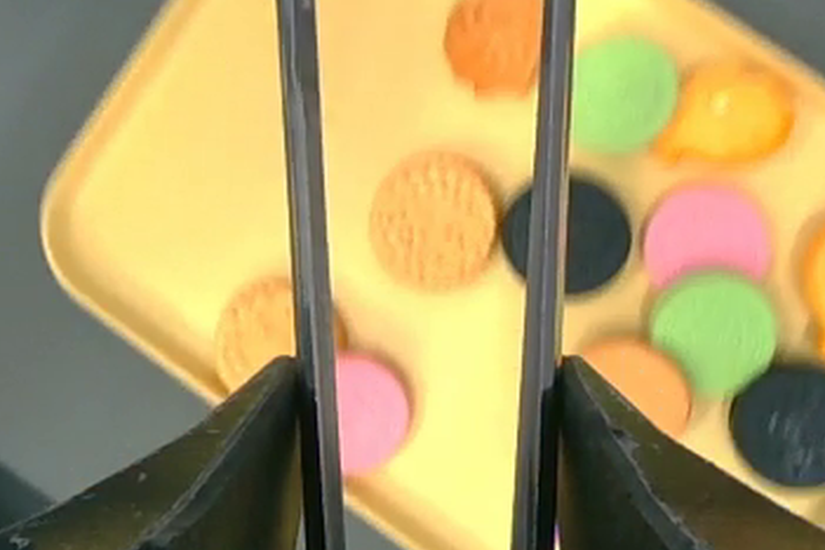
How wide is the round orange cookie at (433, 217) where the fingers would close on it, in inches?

Something like 1.8 inches.

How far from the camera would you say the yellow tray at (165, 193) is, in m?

Depth: 0.356 metres.

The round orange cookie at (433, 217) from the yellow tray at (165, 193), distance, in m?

Around 0.107 metres.

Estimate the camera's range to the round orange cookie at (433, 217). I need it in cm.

About 33.5 centimetres.

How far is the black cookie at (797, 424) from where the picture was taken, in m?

Maybe 0.318 metres.

